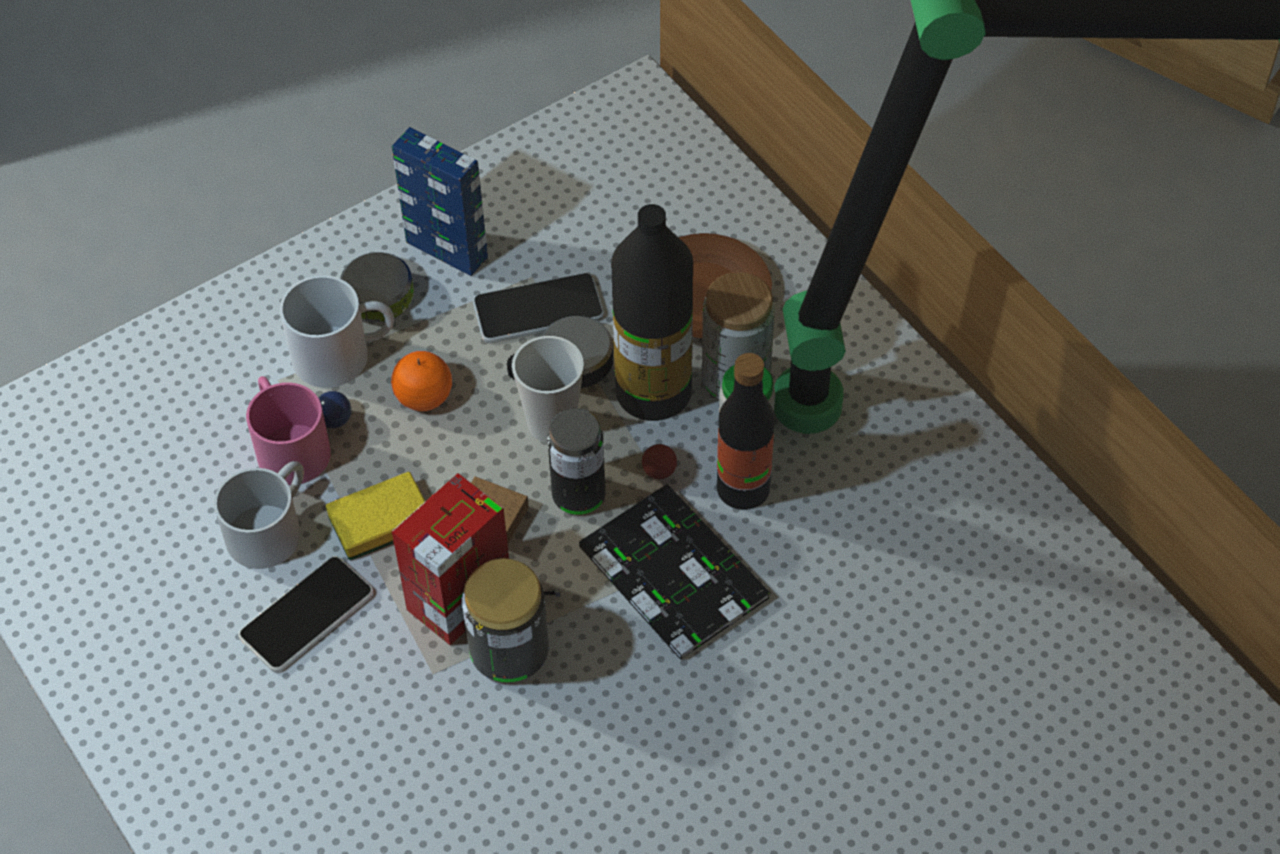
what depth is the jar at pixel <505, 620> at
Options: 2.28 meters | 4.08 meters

2.28 meters

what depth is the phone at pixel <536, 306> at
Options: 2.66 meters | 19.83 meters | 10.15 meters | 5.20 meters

2.66 meters

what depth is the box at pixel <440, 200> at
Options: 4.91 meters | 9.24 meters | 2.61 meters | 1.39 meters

2.61 meters

